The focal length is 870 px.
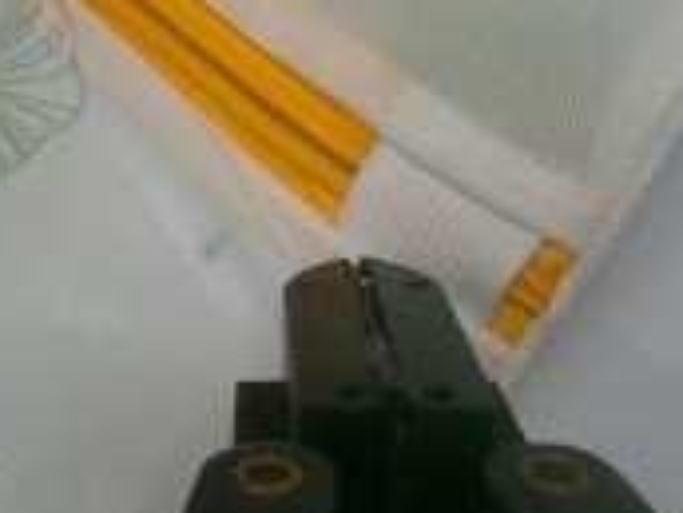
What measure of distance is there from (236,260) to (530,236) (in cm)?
3.5

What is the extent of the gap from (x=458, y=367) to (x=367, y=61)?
62 mm

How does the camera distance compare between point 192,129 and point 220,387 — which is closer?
point 220,387

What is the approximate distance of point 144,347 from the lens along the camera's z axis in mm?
106

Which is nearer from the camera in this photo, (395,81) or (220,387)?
(220,387)

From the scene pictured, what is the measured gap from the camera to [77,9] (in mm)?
141

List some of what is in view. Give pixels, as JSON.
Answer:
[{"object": "mesh bag", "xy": [41, 347]}]

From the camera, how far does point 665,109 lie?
11.4 cm

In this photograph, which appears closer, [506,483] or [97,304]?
[506,483]

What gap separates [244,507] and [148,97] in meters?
0.087

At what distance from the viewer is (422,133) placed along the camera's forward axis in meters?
0.106

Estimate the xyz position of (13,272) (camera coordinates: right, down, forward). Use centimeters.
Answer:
(-5.0, 0.2, 12.7)

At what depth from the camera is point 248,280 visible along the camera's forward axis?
4.07 inches

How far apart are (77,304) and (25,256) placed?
0.045 ft

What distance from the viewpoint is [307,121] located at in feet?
0.394

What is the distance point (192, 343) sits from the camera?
0.103 metres

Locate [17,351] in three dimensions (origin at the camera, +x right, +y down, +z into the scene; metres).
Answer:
(-0.047, 0.014, 0.123)

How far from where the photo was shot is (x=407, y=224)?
3.93 inches
